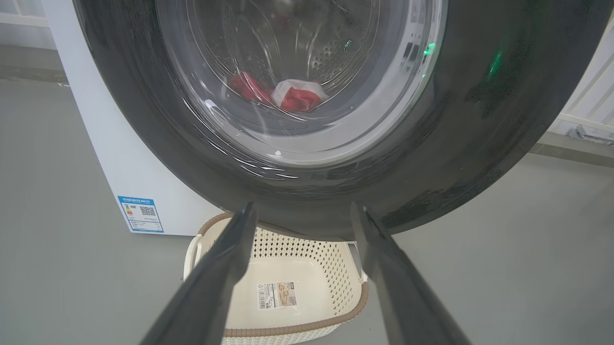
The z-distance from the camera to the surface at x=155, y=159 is 16.2 inches.
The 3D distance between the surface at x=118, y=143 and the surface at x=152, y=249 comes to 10.3 inches.
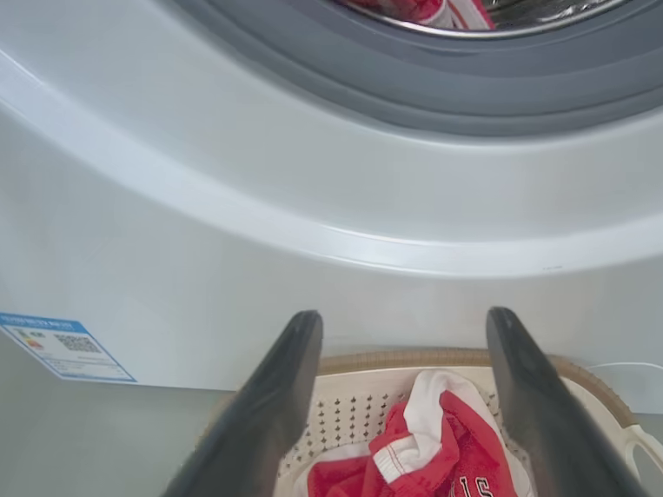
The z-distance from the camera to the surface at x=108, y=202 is 8.9 inches.
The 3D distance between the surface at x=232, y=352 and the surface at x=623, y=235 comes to 11.1 inches.
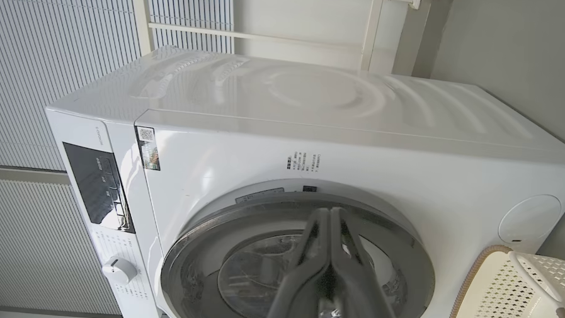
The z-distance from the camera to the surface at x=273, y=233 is 19.1 inches.
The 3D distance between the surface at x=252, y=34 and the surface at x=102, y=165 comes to 40.6 inches.
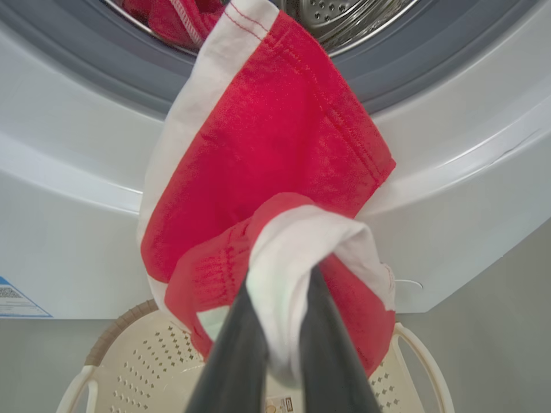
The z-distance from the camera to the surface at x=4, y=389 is 12.3 inches.
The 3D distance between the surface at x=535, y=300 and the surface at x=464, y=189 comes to 17.9 inches.
